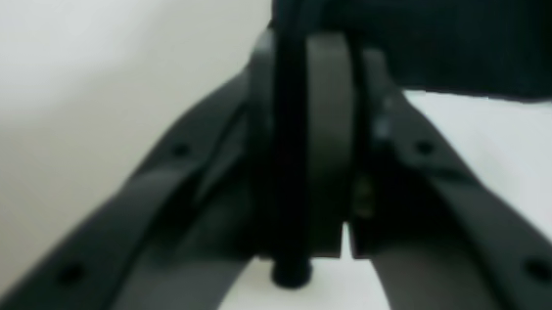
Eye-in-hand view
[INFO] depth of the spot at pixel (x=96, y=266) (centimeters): 6.7
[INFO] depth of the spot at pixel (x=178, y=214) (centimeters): 7.9
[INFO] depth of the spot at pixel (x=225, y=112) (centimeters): 9.8
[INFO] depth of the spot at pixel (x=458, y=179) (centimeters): 7.8
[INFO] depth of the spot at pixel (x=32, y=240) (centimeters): 24.6
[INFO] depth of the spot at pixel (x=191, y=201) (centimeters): 8.2
